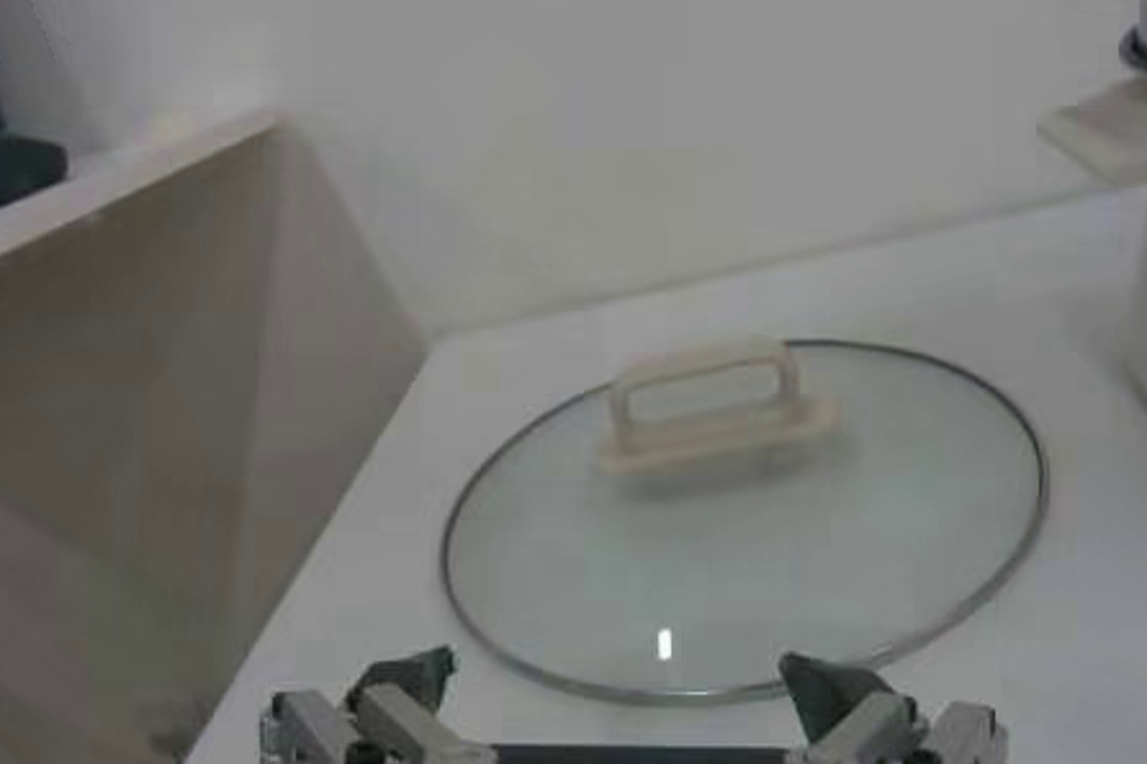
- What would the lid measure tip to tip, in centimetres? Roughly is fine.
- 27 centimetres, roughly.
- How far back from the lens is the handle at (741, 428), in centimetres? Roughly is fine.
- 38 centimetres or so.
